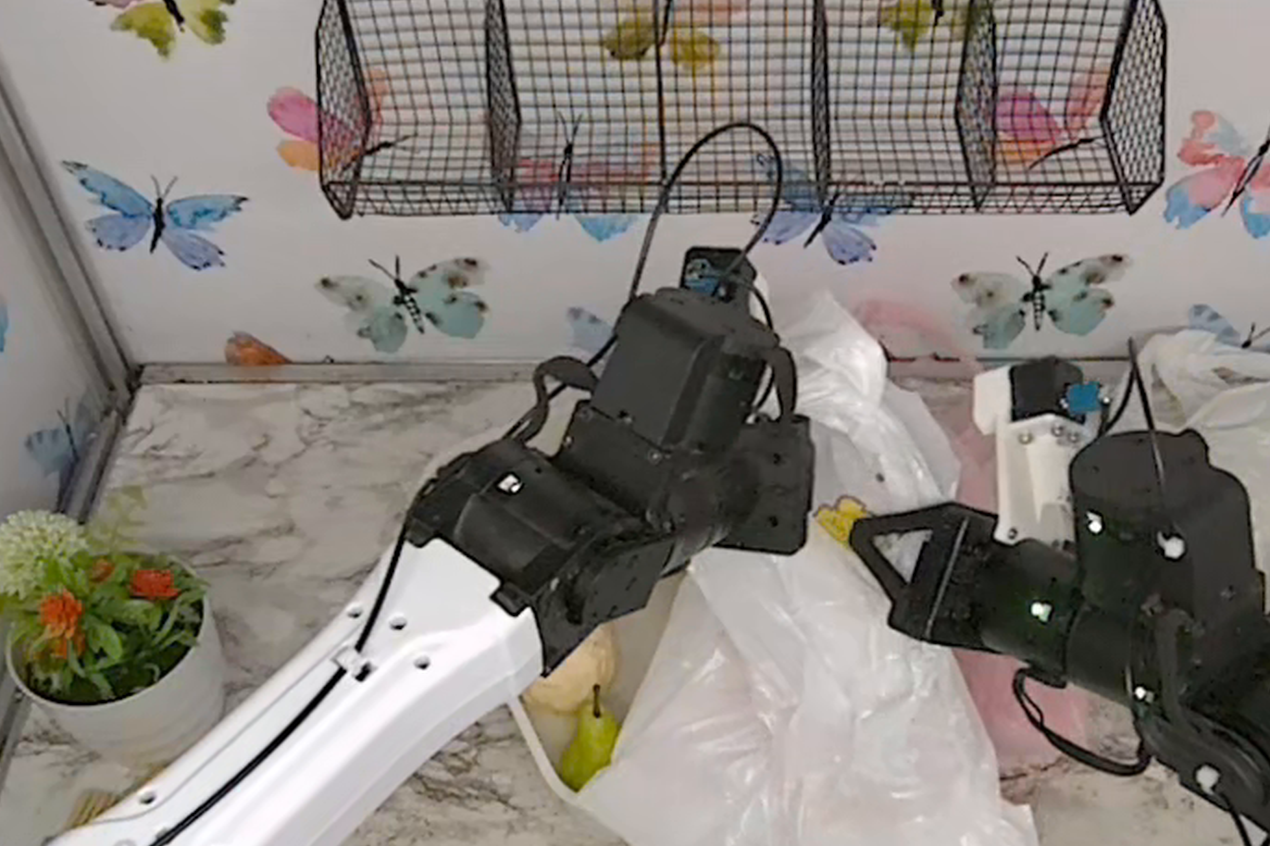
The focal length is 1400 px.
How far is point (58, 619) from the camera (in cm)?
83.7
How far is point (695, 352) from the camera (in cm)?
55.2
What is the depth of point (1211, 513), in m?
0.548
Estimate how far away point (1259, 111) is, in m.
1.086
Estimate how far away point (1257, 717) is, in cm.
54.4
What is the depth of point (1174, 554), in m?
0.543
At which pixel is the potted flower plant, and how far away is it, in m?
(110, 654), 0.854 m
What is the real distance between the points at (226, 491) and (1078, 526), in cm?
79.4
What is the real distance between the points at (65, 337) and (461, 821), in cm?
57.0
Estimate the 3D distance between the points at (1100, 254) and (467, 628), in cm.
84.4
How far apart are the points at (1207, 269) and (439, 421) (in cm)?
66.9
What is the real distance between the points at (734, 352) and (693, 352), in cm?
2.4
